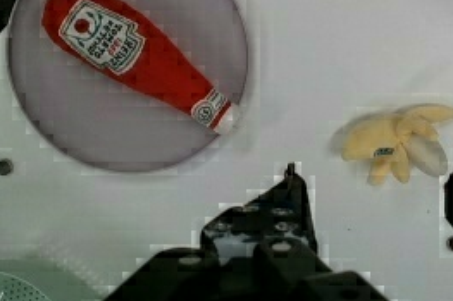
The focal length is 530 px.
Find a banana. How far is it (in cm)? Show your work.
Position in the image: (400, 141)
Opposite edges: (391, 111), (407, 181)
Size in pixels = √((407 - 391)² + (181 - 111)²) = 72 px
Real size ≈ 7.8 cm
Depth = focal length · real size / size in pixels = 530 · 7.8 / 72 = 57.4 cm
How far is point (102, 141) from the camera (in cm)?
55.8
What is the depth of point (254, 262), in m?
0.110
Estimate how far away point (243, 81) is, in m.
0.562
